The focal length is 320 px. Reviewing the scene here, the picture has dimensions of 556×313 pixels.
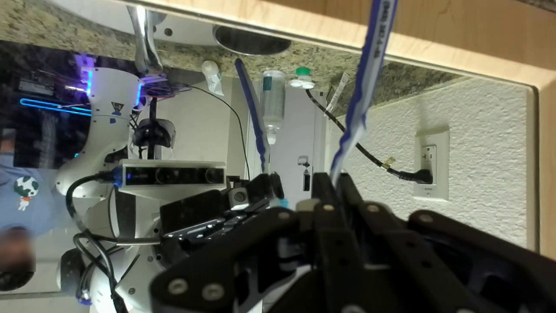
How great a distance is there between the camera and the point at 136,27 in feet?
0.879

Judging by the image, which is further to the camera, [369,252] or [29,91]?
[29,91]

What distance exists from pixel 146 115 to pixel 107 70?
45.3 cm

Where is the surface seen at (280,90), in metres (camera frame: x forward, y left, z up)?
(0.694, -0.006, 0.147)

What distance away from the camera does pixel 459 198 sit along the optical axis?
47.4 cm

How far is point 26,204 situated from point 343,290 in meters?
1.999

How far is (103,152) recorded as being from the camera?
2.959ft

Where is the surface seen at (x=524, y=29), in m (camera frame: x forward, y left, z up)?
(0.274, -0.212, 0.110)

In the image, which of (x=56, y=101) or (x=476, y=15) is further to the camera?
(x=56, y=101)

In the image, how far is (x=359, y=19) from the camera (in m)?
0.219

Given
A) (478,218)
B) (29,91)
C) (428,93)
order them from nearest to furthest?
(478,218)
(428,93)
(29,91)

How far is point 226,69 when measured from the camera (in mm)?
694

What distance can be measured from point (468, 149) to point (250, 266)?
1.540 ft

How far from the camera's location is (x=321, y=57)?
0.608 meters

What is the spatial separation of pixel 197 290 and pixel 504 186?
0.460 meters

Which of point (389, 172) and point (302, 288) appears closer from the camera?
point (302, 288)

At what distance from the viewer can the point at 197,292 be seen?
0.270 ft

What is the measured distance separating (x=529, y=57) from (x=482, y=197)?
0.230 metres

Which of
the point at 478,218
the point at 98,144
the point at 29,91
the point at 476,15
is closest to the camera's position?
the point at 476,15

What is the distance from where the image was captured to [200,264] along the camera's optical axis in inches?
3.60

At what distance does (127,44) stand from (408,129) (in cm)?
54.4

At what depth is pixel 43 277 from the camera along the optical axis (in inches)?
82.11

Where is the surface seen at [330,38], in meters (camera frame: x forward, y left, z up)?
(0.222, -0.037, 0.084)
